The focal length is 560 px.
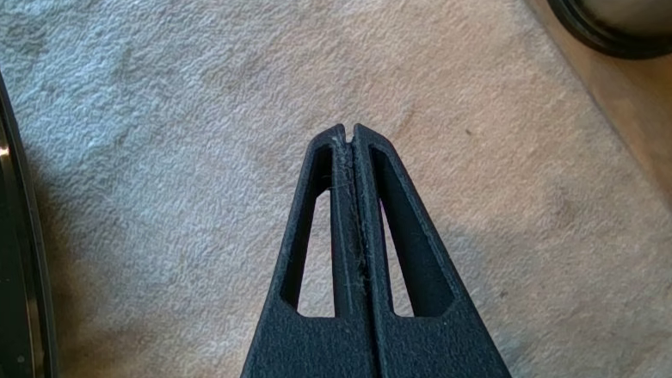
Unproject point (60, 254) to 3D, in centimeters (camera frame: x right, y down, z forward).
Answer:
(-30.8, 7.3, 61.0)

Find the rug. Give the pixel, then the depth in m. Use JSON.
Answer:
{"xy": [232, 11], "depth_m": 0.635}

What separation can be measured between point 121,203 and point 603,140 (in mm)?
556

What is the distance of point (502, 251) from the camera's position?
2.144ft

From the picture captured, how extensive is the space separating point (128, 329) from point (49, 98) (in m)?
0.277

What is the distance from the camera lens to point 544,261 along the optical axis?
2.155ft

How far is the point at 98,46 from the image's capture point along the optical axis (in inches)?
24.50

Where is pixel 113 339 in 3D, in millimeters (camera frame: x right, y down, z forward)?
(-250, 169, 617)

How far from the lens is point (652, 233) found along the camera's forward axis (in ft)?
2.189

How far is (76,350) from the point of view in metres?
0.612

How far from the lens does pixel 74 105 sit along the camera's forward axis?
619 millimetres

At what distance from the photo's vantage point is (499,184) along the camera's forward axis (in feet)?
2.148

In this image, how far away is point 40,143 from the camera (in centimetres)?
61.5

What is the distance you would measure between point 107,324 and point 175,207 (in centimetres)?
15.1

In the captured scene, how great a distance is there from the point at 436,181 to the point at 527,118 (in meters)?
0.129
